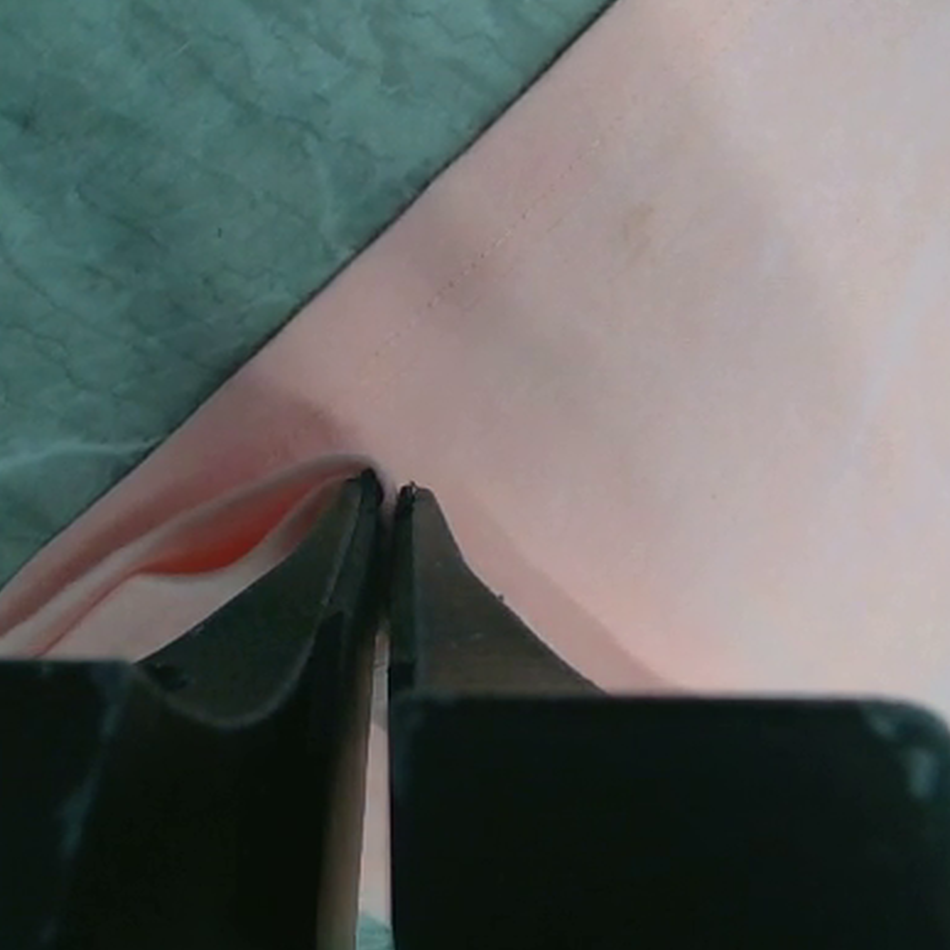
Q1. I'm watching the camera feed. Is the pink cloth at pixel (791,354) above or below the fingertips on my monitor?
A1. Above.

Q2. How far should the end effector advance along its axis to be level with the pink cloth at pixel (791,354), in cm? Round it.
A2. About 8 centimeters.

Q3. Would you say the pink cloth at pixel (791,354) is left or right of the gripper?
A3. Right.

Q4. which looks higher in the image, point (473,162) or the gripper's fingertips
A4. Point (473,162).

